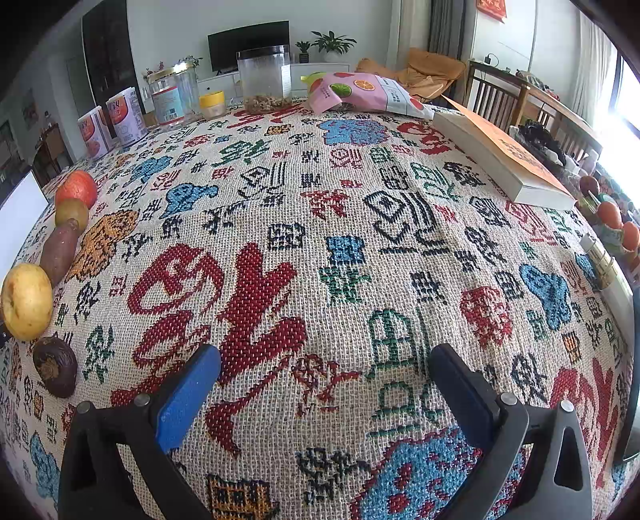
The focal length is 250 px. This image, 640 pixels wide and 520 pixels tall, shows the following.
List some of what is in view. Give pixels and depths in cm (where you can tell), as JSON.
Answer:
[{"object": "pear", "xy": [26, 302]}, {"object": "dark fruit", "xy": [55, 366]}, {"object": "fruit bowl", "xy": [612, 224]}, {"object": "book", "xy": [504, 156], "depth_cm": 19.3}, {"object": "snack bag", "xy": [360, 94], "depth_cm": 28.0}, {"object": "sweet potato", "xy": [60, 250]}]

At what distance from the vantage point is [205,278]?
0.445ft

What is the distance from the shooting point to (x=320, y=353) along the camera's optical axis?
0.110 m

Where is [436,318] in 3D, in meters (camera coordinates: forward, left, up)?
(0.119, -0.060, -0.023)

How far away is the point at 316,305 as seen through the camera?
0.125 m

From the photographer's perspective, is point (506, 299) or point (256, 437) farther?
point (506, 299)

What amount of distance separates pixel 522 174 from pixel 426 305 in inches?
7.72

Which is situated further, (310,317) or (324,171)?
(324,171)

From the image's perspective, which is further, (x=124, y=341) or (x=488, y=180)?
(x=488, y=180)

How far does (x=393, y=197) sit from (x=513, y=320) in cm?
12.2

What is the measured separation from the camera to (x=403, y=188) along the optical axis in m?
0.184

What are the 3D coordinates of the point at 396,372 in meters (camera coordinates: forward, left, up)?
(0.104, -0.034, -0.045)

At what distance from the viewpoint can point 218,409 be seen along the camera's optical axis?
0.304ft

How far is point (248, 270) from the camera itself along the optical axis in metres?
0.139

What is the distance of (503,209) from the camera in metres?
0.179

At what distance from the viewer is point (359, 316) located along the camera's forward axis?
0.121 metres

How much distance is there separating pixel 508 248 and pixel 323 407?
0.170 m

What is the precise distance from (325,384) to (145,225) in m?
0.191
